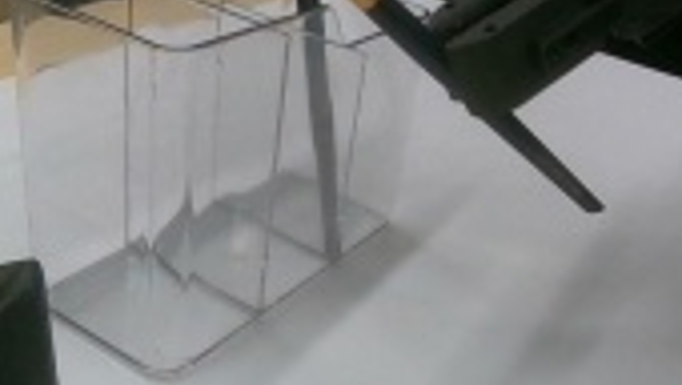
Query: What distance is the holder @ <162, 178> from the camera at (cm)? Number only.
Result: 22.1
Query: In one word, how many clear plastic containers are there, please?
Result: One
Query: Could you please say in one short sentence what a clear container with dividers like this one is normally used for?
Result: It is normally used for holding and sorting small items.
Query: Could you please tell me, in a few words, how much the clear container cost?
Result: Sorry, the photo can't show that.
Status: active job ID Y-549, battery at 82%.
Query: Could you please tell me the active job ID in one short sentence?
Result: The active job ID is Y-549.
